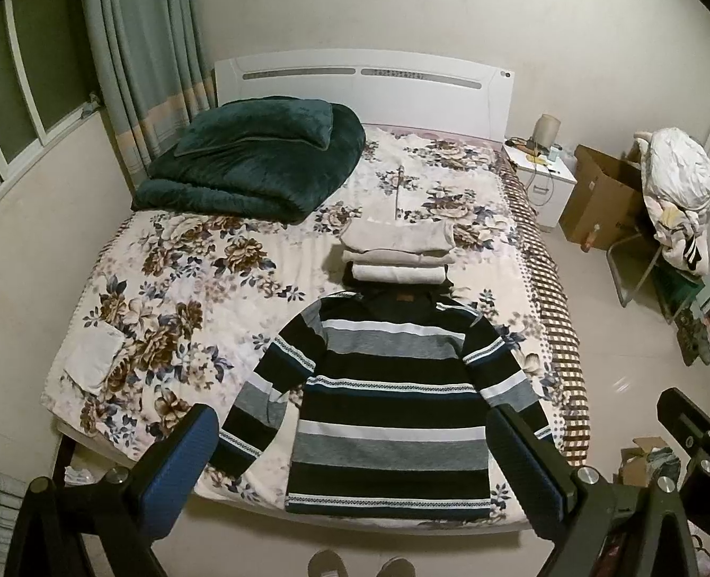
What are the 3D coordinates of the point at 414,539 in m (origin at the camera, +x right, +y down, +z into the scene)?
(0.194, 0.786, 0.797)

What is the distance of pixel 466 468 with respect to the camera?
59.8 centimetres

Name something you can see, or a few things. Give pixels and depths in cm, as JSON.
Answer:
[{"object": "white cloth", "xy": [91, 357], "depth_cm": 73.2}, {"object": "folded dark green blanket", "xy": [253, 163], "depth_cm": 106.1}]

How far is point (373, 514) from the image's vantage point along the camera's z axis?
1.828 ft

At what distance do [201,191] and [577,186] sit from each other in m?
2.051

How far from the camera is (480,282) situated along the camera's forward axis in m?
0.929

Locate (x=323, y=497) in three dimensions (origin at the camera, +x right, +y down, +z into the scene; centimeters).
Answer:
(-6.5, 43.0, 57.5)

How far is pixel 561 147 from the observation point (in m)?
1.619

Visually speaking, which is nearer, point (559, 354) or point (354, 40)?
point (559, 354)

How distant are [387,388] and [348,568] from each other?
2.092ft

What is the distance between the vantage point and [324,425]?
66.3 centimetres

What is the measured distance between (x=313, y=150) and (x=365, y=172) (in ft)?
0.807

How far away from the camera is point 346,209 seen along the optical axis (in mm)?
1155

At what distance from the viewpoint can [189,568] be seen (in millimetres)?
668

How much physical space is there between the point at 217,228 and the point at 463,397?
94.7 cm

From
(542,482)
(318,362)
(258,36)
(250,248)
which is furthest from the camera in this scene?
(258,36)

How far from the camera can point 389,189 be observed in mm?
1235

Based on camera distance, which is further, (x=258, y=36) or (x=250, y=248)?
(x=258, y=36)
